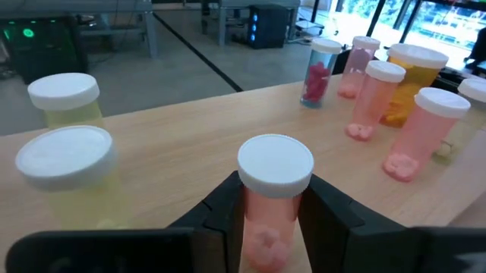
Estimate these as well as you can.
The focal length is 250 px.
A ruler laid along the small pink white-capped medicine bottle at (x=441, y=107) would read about 63mm.
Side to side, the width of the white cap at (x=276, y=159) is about 24mm.
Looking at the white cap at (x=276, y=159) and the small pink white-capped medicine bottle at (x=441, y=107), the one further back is the small pink white-capped medicine bottle.
